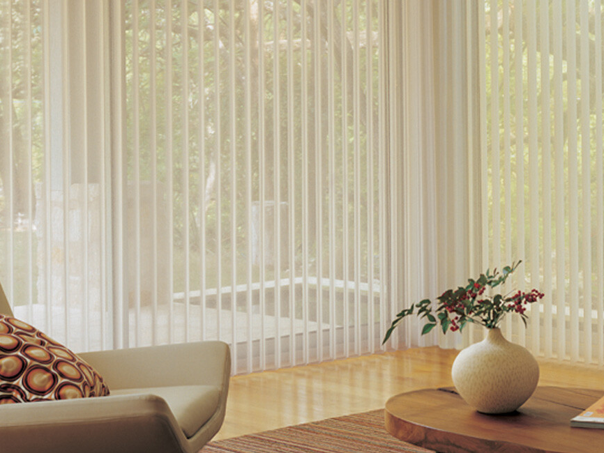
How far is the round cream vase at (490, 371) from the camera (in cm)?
253.1
